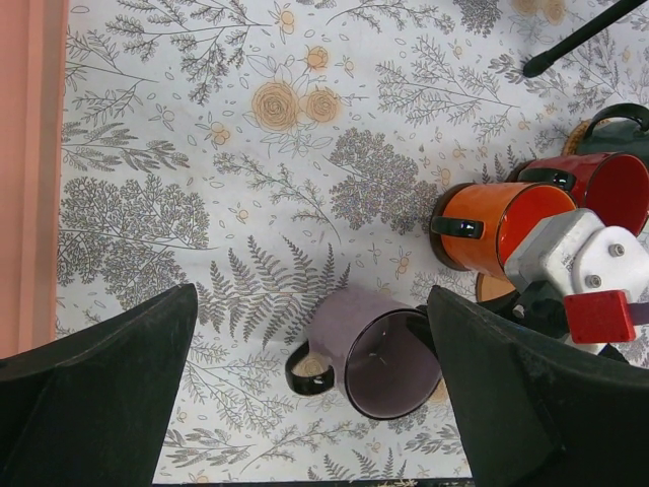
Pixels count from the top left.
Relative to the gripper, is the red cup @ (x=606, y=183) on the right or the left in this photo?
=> right
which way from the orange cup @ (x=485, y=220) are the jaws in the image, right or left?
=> left
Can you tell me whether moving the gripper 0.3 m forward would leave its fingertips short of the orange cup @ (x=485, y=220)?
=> no
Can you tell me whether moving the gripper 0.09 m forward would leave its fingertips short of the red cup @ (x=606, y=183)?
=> yes
